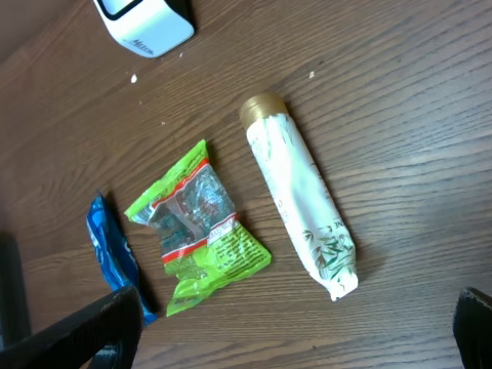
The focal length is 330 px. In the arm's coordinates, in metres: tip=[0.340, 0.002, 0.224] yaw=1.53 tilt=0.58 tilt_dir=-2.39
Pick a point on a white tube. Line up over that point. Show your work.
White tube: at (314, 223)
Going straight down, the gripper lands at: (404, 212)
Error right in the picture: about -0.073 m
Error up in the picture: about -0.009 m
Picture right, in the arm's axes = (cos(yaw), sin(yaw)) = (cos(1.53), sin(1.53)) = (0.041, 0.999)
Picture up, in the arm's axes = (-sin(yaw), cos(yaw)) = (-0.999, 0.041)
Move = error right * picture right + error up * picture up = -0.073 * (0.041, 0.999) + (-0.009) * (-0.999, 0.041) = (0.006, -0.073) m
Goal = tip + move = (0.340, 0.002) + (0.006, -0.073) = (0.346, -0.071) m
Distance to move = sqrt(0.006^2 + (-0.073)^2) = 0.073 m
Already lined up (within 0.02 m)? 0.073 >= 0.02, so no
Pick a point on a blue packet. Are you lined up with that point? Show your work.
Blue packet: at (116, 257)
Going straight down, the gripper lands at: (404, 212)
Error right in the picture: about -0.370 m
Error up in the picture: about -0.079 m
Picture right, in the arm's axes = (cos(yaw), sin(yaw)) = (cos(1.53), sin(1.53)) = (0.041, 0.999)
Picture up, in the arm's axes = (-sin(yaw), cos(yaw)) = (-0.999, 0.041)
Move = error right * picture right + error up * picture up = -0.370 * (0.041, 0.999) + (-0.079) * (-0.999, 0.041) = (0.064, -0.373) m
Goal = tip + move = (0.340, 0.002) + (0.064, -0.373) = (0.404, -0.371) m
Distance to move = sqrt(0.064^2 + (-0.373)^2) = 0.378 m
Lined up (within 0.02 m)? 0.378 >= 0.02, so no
